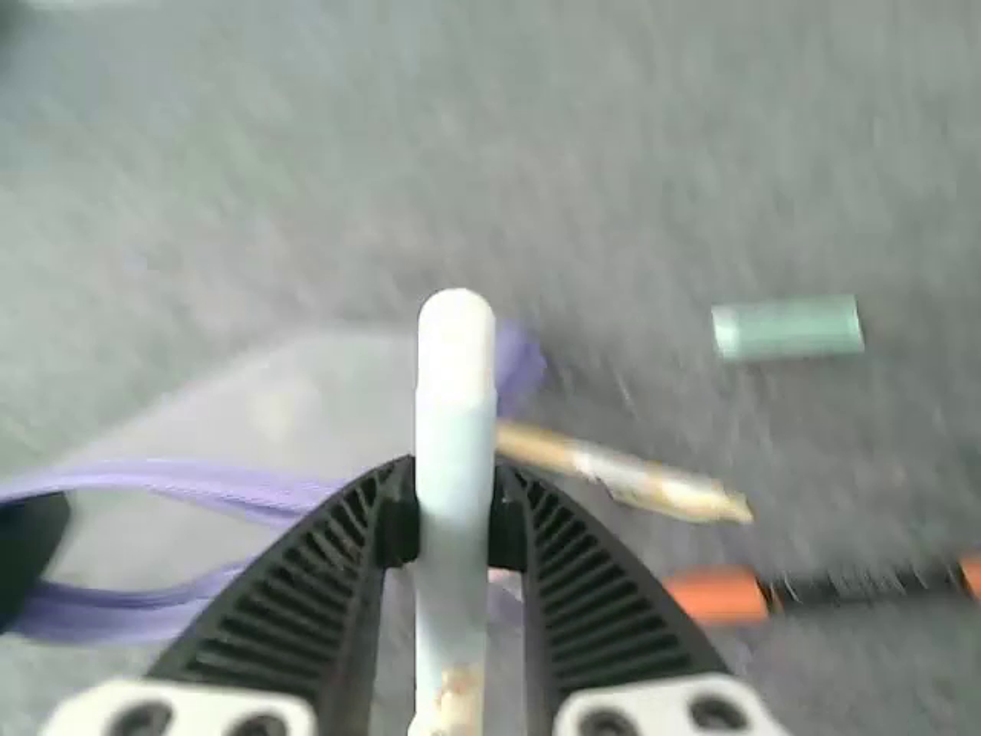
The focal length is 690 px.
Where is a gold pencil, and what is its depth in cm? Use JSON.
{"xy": [652, 486], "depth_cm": 30.7}
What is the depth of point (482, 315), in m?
0.117
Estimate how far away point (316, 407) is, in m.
0.367
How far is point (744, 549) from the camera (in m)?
0.297
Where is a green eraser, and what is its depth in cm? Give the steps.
Position in the image: (799, 328)
Edges: (786, 301), (790, 356)
Size in pixels = sqrt((790 - 786)**2 + (356 - 301)**2) = 55 px
Physical size ~ 2.8 cm
Distance = focal length * physical size / size in pixels = 690 * 2.8 / 55 = 35.1 cm
